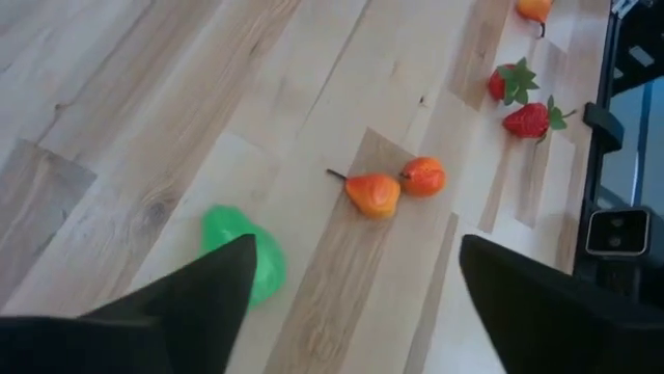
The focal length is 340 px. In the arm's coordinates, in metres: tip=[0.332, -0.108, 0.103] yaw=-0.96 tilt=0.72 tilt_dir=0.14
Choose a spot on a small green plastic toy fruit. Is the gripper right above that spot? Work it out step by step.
Small green plastic toy fruit: pixel (270, 264)
Going straight down, the gripper lands at: (285, 267)
Gap right in the picture ~ -0.014 m
Gap up in the picture ~ 0.000 m
Picture right, in the arm's axes = (cos(yaw), sin(yaw)) = (cos(-0.96), sin(-0.96)) = (0.574, -0.819)
Picture up, in the arm's axes = (-sin(yaw), cos(yaw)) = (0.819, 0.574)
Move = gap right * picture right + gap up * picture up = -0.014 * (0.574, -0.819) + 0.000 * (0.819, 0.574) = (-0.008, 0.011) m
Target = tip + move = (0.332, -0.108) + (-0.008, 0.011) = (0.324, -0.097) m
Length of the move = sqrt((-0.008)**2 + 0.011**2) = 0.014 m
Lined up (within 0.02 m)? 0.014 < 0.02, so yes
